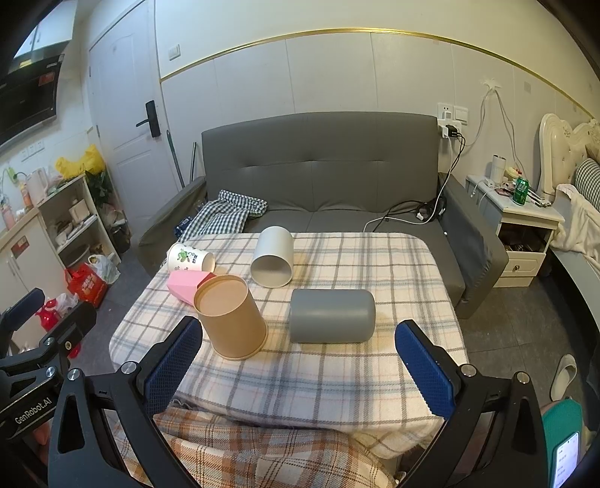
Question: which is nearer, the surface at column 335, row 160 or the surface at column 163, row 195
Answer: the surface at column 335, row 160

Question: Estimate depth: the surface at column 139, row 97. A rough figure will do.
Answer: 98 centimetres

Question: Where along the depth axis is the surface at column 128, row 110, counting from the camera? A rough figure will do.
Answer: 104 centimetres

